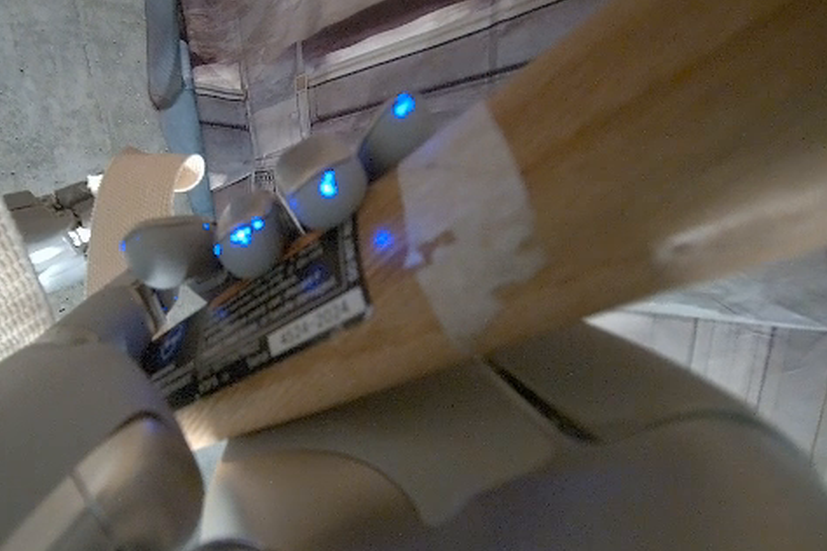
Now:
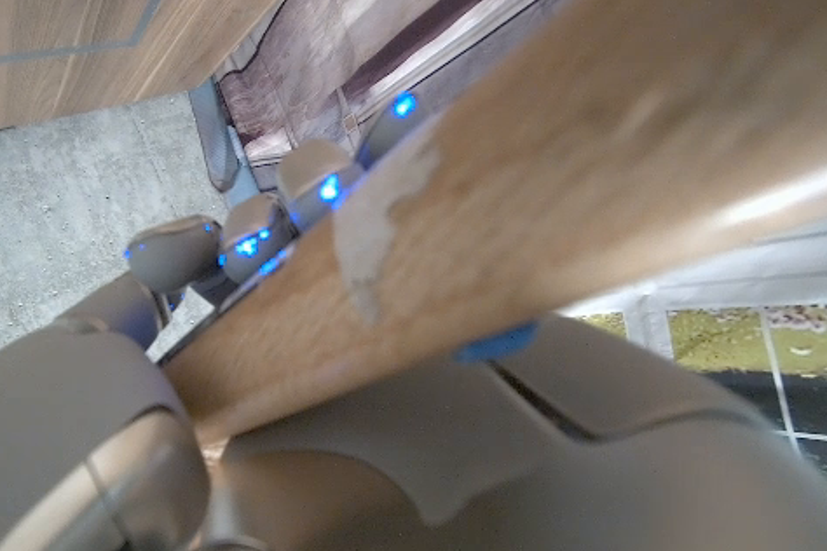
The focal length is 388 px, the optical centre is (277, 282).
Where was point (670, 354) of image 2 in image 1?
hidden
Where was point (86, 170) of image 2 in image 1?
[0, 28]
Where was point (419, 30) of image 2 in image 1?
[384, 13]
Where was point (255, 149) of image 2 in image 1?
[203, 75]
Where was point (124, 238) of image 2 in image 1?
[34, 123]
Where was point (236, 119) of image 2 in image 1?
[190, 35]
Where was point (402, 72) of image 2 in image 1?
[359, 50]
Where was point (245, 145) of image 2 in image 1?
[193, 67]
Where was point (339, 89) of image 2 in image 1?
[298, 43]
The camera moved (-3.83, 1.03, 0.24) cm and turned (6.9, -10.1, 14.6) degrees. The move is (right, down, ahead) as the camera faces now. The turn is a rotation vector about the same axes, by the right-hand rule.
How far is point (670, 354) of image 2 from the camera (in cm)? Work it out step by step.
Same point in image 1: hidden, so can't triangulate
Estimated depth: about 46.7 cm
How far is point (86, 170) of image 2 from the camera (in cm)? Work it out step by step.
Same point in image 1: (0, 28)
Lens distortion: small, but non-square pixels can throw off triangulation
Estimated depth: about 75.6 cm
